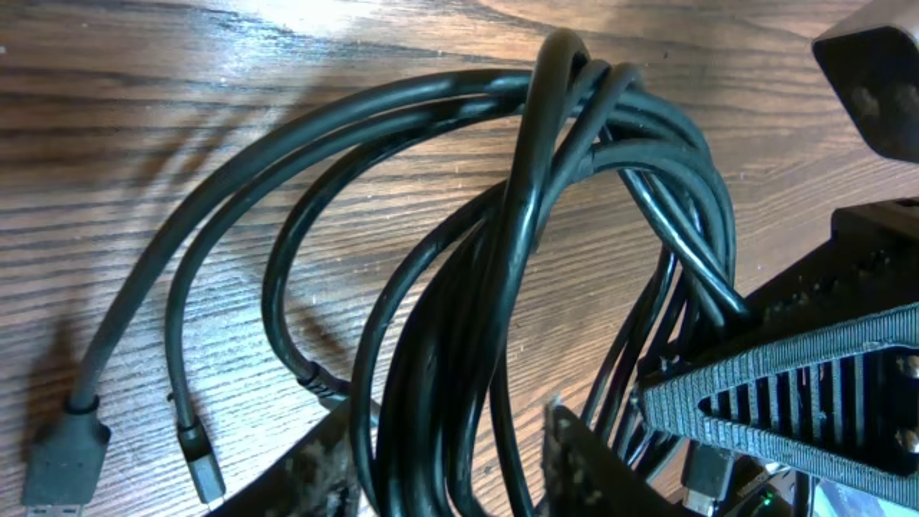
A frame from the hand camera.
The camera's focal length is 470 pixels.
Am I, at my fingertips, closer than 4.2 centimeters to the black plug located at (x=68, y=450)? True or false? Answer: False.
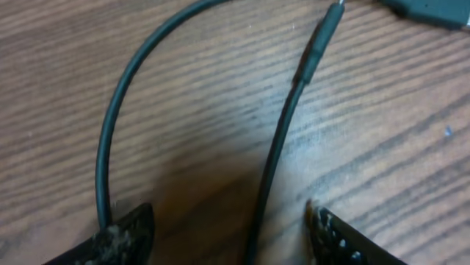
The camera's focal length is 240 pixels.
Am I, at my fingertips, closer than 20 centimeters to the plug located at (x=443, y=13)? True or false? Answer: True.
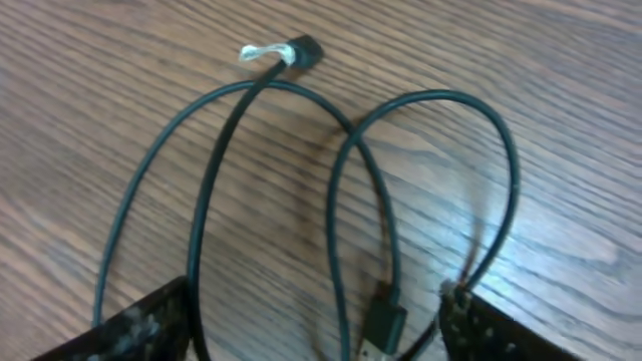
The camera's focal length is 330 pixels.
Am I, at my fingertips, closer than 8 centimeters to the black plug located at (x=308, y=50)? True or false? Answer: False.
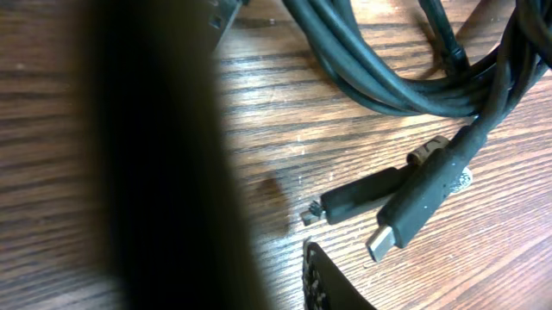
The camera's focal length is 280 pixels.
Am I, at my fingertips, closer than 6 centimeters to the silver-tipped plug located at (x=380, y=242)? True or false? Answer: True.
